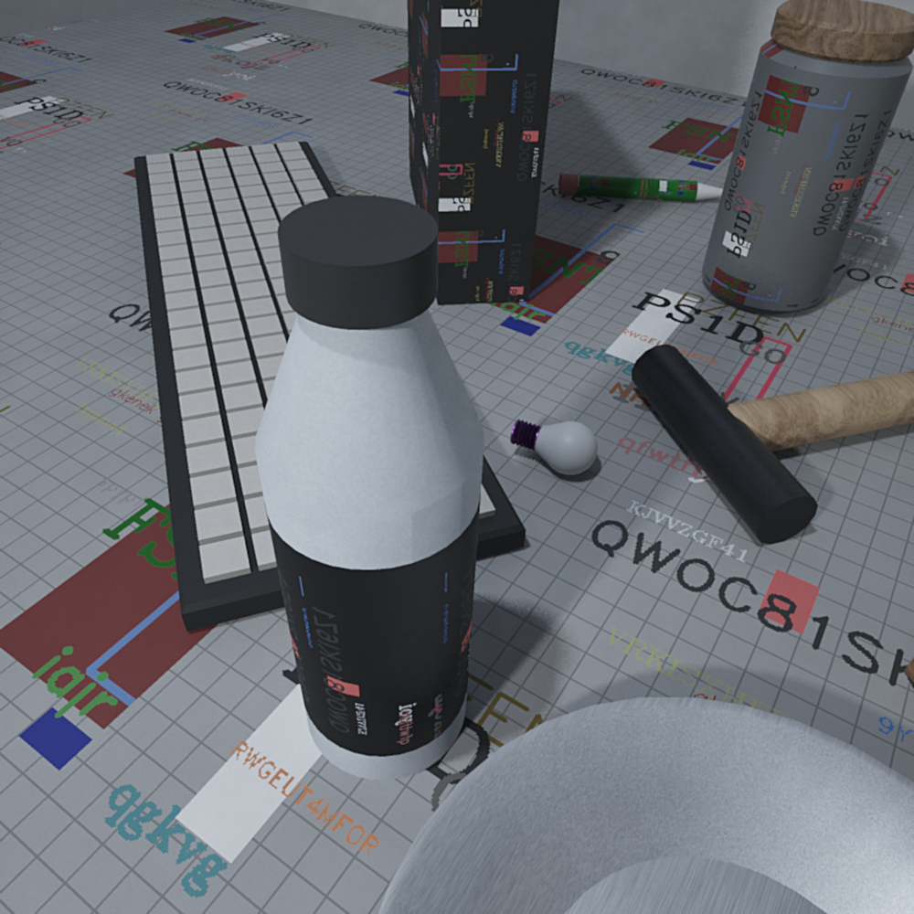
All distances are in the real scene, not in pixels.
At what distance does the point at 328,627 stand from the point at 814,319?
375mm

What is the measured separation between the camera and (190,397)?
0.349 m

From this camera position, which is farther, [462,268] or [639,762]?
[462,268]

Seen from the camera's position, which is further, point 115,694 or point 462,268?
point 462,268

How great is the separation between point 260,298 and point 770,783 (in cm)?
33.2

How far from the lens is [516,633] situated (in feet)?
0.913

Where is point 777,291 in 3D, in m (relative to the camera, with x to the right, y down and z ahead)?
(0.182, -0.094, 0.435)

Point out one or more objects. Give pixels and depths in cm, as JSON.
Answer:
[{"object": "bottle", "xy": [372, 487], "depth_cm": 15.7}, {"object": "bulb", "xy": [558, 444], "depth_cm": 32.8}]

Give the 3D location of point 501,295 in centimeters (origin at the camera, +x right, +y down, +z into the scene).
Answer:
(2.6, -9.4, 44.8)

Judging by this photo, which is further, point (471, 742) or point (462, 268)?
point (462, 268)

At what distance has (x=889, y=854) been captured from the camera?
21.0 cm

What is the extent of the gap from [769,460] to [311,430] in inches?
8.79

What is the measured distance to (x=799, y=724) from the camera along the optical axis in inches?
9.01

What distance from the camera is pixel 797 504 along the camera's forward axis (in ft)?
0.986

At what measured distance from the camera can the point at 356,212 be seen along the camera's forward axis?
14.9 cm

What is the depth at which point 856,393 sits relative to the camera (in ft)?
1.154

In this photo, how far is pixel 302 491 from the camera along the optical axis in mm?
160

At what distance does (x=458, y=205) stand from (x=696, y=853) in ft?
1.045
